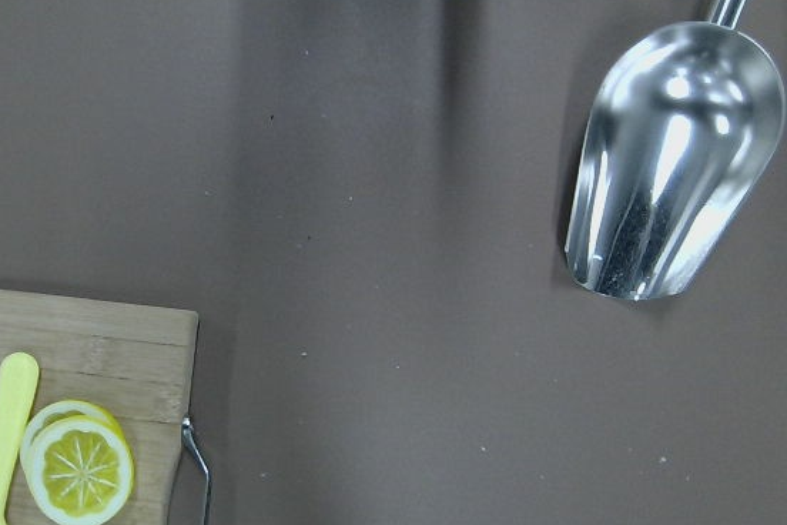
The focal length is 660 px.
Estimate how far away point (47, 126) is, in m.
0.40
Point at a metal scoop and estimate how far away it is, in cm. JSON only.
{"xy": [687, 114], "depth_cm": 35.5}
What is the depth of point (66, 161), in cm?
39.8
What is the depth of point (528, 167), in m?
0.39
